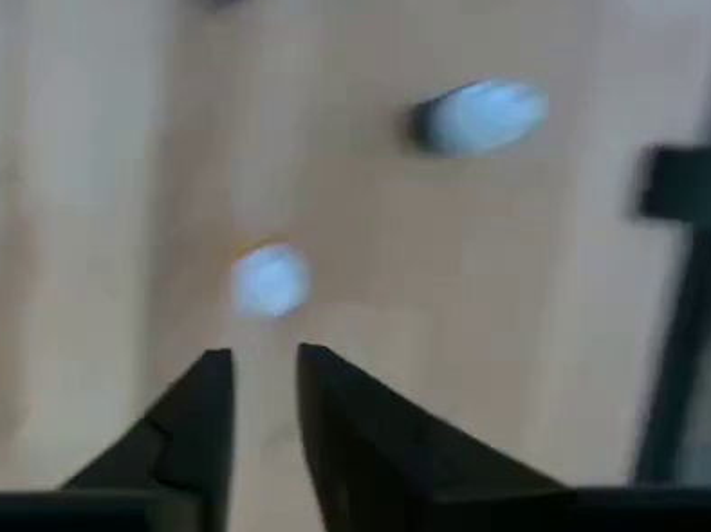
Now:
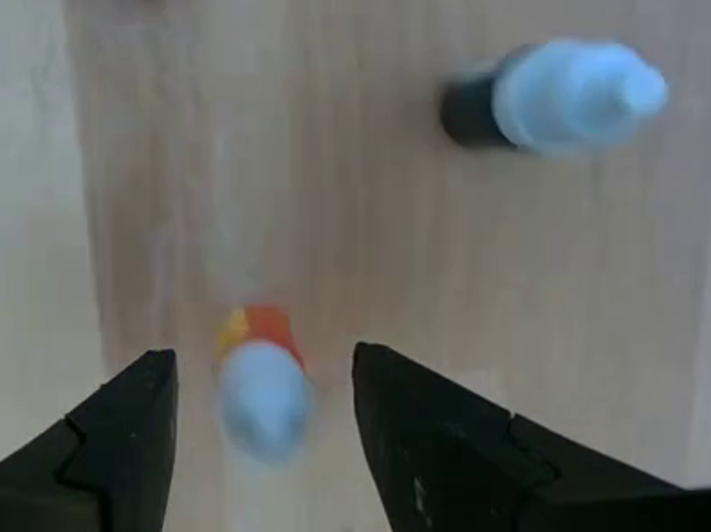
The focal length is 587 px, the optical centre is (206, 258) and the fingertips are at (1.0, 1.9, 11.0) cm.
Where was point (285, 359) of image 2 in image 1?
[284, 252]
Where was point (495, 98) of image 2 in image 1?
[430, 119]
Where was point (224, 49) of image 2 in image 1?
[269, 58]
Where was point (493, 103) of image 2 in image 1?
[429, 122]
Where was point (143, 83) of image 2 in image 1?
[209, 71]
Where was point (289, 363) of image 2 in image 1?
[287, 253]
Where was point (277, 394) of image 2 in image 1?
[277, 271]
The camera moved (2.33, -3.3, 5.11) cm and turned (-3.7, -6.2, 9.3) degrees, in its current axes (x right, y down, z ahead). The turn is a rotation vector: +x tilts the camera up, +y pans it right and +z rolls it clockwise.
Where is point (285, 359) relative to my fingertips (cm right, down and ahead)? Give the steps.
Match in image 1: (284, 252)
Lens distortion: small
Without the rotation = (284, 252) rotated by (3.7, 6.2, -9.3) degrees = (345, 196)
Disparity in y = 196 - 359 = -163 px
Pixels from centre = 196 - 258 = -62 px
Depth = (focal length * move down - pixels from centre * move ahead) / disparity = (587 * (-3.3) - (-62) * 5.11) / (-163) = (-1937.1 - (-316.82)) / (-163) = -1620.28 / (-163) = 9.9 cm
Right of the camera = (x - centre x) * depth / focal length = (285 - 206) * 9.9 / 587 = 1.3 cm
Down from the camera = (y - centre y) * depth / focal length = (359 - 258) * 9.9 / 587 = 1.7 cm
Offset = (right, down, depth) - fingertips = (1.3, 1.7, 9.9) - (1.0, 1.9, 11.0) = (0.3, -0.2, -1.1) cm
Between the fingers? yes
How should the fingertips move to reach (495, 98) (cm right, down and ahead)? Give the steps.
Match in image 1: (430, 119)
Lens distortion: small
Without the rotation = (430, 119) rotated by (3.7, 6.2, -9.3) degrees = (480, 28)
Disparity in y = 28 - 98 = -70 px
Pixels from centre = 28 - 258 = -230 px
Depth = (focal length * move down - pixels from centre * move ahead) / disparity = (587 * (-3.3) - (-230) * 5.11) / (-70) = (-1937.1 - (-1175.3)) / (-70) = -761.8 / (-70) = 10.9 cm
Right of the camera = (x - centre x) * depth / focal length = (495 - 206) * 10.9 / 587 = 5.4 cm
Down from the camera = (y - centre y) * depth / focal length = (98 - 258) * 10.9 / 587 = -3.0 cm
Offset = (right, down, depth) - fingertips = (5.4, -3.0, 10.9) - (1.0, 1.9, 11.0) = (4.4, -4.9, -0.1) cm
Between the fingers? no
